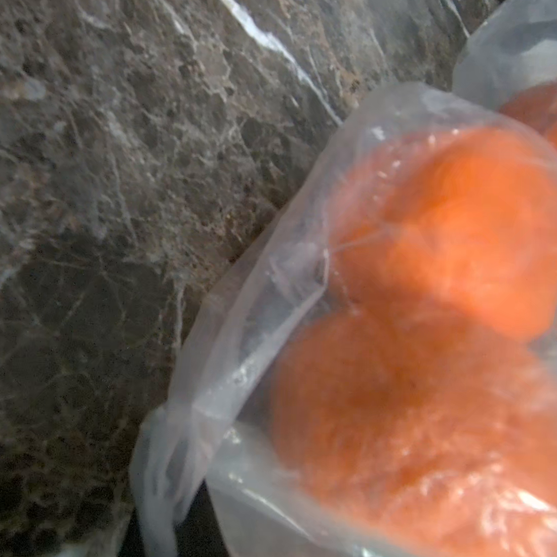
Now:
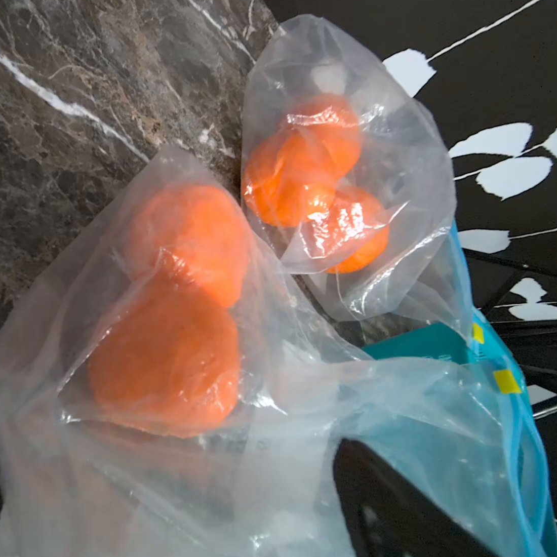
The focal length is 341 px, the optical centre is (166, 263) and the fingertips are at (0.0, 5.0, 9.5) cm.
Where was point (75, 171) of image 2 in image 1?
[262, 121]
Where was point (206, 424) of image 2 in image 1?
out of view
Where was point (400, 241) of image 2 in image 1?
out of view
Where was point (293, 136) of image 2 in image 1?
out of view
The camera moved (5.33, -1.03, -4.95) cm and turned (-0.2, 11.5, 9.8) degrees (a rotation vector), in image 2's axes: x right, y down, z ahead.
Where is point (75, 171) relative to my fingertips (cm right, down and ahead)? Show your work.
In image 1: (262, 121)
Lens distortion: small
Corrected for the turn = (262, 121) rotated by (0.2, -11.5, -9.8) degrees = (167, 115)
Shift in x = 167 − 75 = 92 px
Pixels from centre = 167 − 166 = 1 px
Depth = (focal length × move right − pixels from centre × move ahead) ÷ shift = (341 × 5.33 − 1 × (-4.95)) ÷ 92 = (1817.53 − (-4.95)) ÷ 92 = 1822.48 ÷ 92 = 19.8 cm
Right of the camera ≈ -5.3 cm
Down from the camera ≈ -5.0 cm
From the fingertips = (right, down, depth) − fingertips = (-5.3, -5.0, 19.8) − (0.0, 5.0, 9.5) = (-5.3, -10.0, 10.3) cm
Between the fingers? no
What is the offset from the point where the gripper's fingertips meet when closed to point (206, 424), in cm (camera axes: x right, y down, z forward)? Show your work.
In image 1: out of view, so can't triangulate
Depth by eye ≈ 15.3 cm
Right of the camera ≈ 1.8 cm
Down from the camera ≈ 6.7 cm
From the fingertips = (right, down, depth) − fingertips = (1.8, 6.7, 15.3) − (0.0, 5.0, 9.5) = (1.8, 1.7, 5.8) cm
Between the fingers? no
